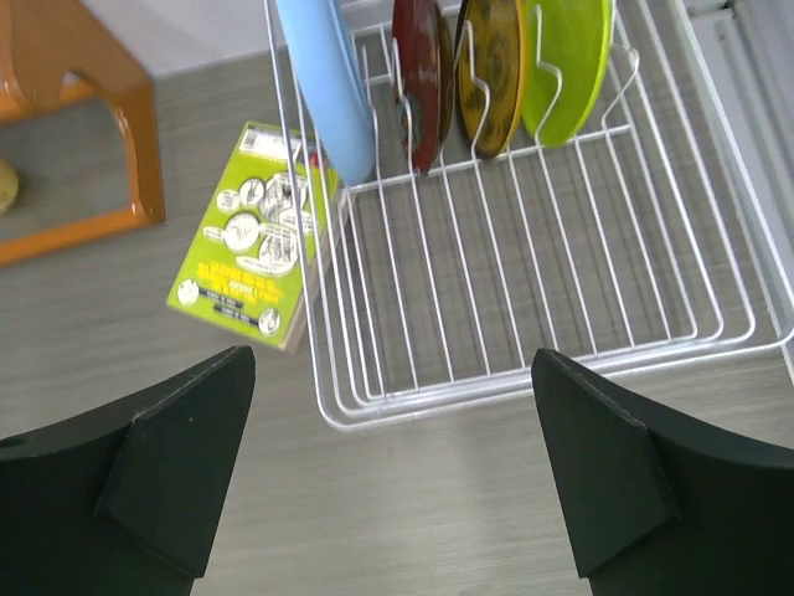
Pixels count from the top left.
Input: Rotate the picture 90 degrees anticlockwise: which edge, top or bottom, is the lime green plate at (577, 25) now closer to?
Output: top
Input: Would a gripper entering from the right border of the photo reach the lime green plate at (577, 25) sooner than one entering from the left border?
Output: yes
